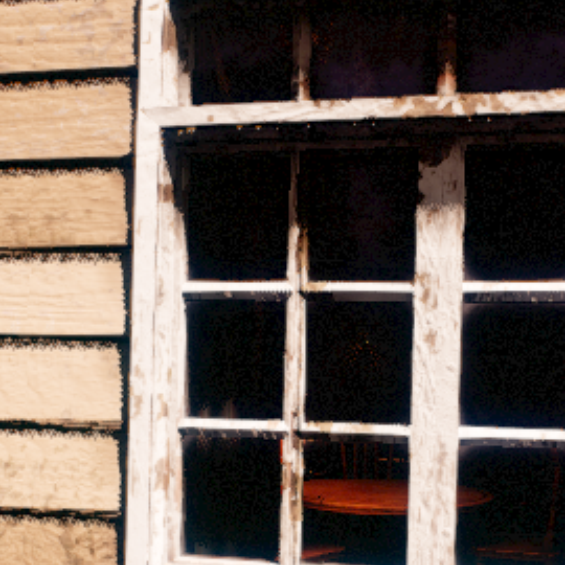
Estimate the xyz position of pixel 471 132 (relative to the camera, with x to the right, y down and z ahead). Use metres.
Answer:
(0.43, -0.32, 1.57)

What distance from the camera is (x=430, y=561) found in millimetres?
1423

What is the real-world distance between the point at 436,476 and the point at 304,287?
0.54m

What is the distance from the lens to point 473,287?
153 centimetres

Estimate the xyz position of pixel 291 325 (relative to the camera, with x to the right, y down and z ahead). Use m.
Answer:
(0.03, 0.11, 1.62)

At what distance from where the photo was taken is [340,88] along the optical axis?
1839mm

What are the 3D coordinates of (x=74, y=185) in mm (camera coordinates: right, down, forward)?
(-500, -216, 1764)

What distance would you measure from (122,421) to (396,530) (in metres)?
2.97

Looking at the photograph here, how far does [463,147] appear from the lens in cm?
159

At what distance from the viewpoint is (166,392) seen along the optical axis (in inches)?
63.7

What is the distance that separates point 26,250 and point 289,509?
91cm

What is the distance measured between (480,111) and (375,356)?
1206 cm

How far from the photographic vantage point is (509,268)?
40.5 ft

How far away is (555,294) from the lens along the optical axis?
1486mm

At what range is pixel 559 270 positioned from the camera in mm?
11052

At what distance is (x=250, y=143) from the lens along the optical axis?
5.60 feet

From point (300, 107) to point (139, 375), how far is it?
0.71 metres

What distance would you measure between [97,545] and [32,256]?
732 millimetres
